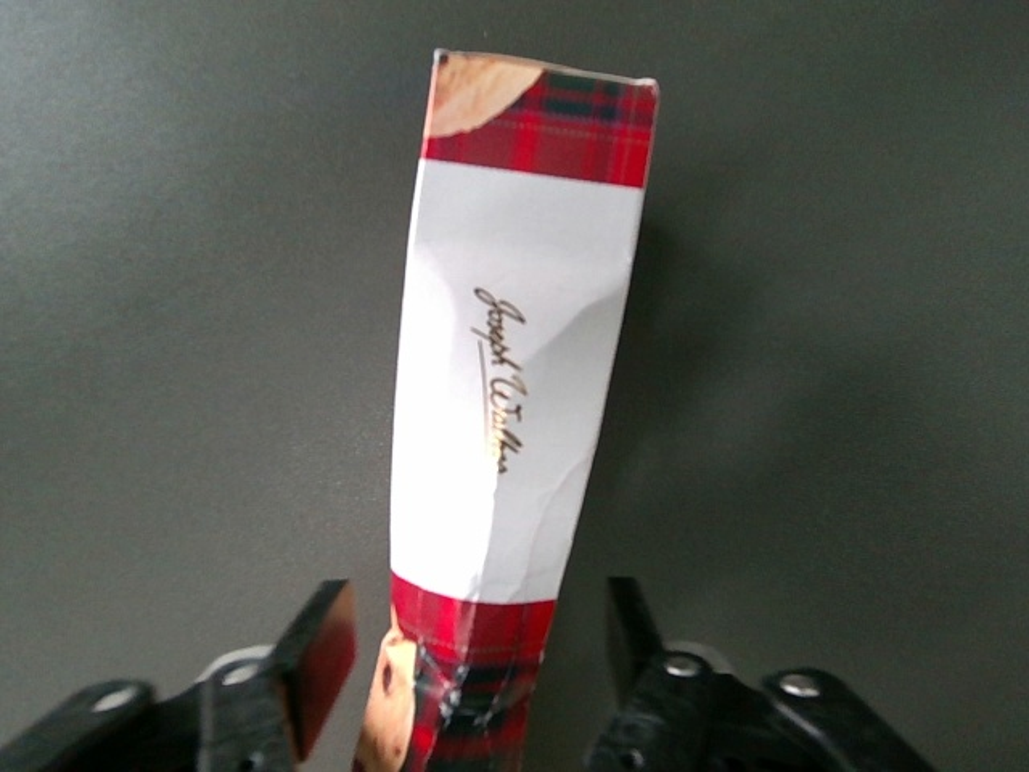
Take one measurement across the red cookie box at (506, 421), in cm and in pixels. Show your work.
True span ≈ 3.7 cm
Opposite edges: (395, 405), (597, 435)
Apparent span = √((597 − 395)² + (435 − 405)²) = 204 px
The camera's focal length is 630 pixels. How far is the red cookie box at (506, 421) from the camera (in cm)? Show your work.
Distance from the camera = focal length × true span / apparent span = 630 × 3.7 / 204 = 11.4 cm
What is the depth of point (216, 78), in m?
0.20
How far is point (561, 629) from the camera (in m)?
0.20
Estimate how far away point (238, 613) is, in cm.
19.6
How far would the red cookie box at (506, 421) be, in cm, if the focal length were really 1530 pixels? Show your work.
Distance from the camera = focal length × true span / apparent span = 1530 × 3.7 / 204 = 27.8 cm
